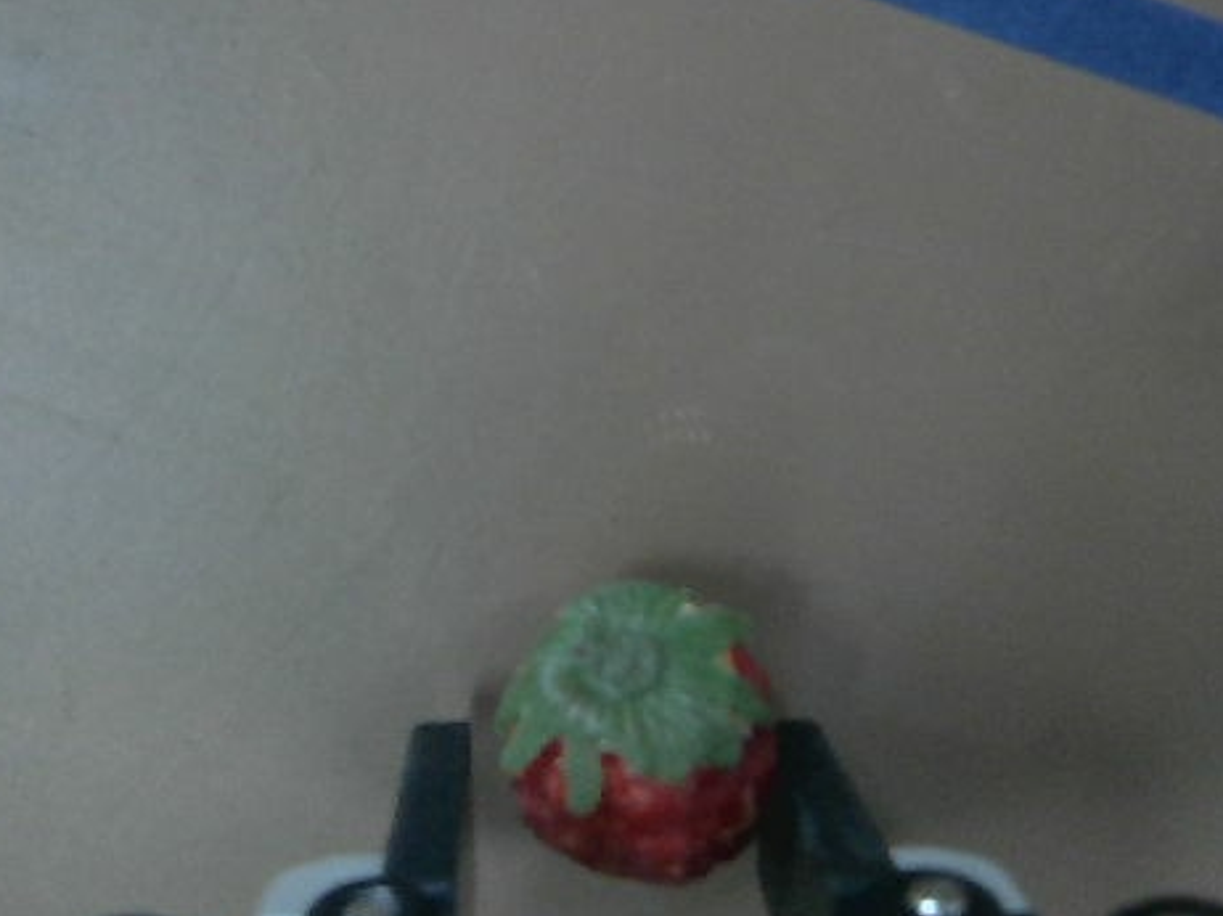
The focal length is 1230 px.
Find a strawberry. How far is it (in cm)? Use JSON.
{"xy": [636, 716], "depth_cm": 12.7}
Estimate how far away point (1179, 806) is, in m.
0.151
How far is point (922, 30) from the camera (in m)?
0.143
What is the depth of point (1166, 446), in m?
0.146
